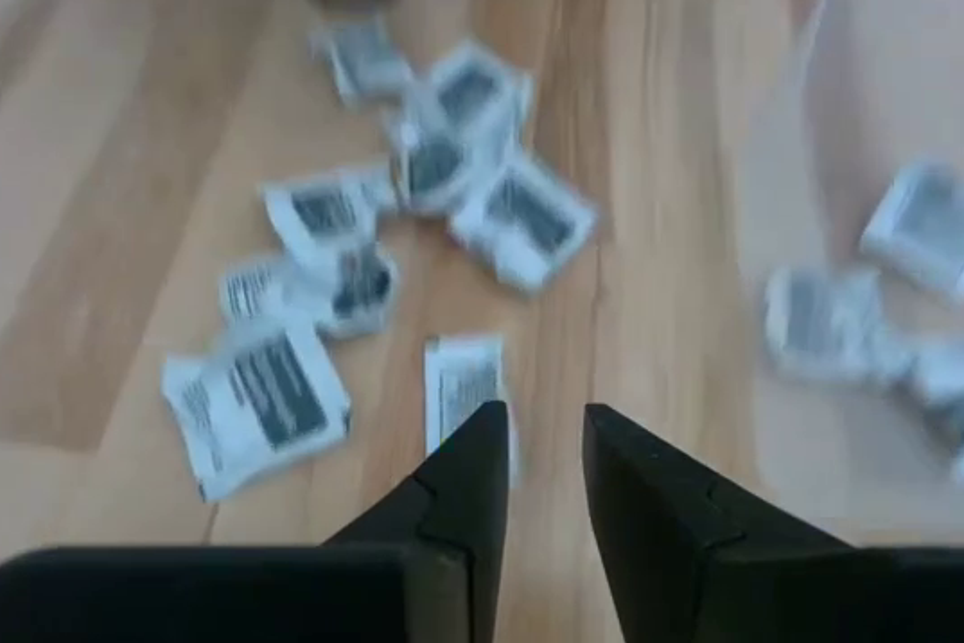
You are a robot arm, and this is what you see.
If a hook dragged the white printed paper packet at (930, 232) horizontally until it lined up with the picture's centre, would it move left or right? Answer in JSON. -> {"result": "left"}
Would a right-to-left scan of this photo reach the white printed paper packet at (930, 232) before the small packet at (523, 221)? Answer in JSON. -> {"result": "yes"}
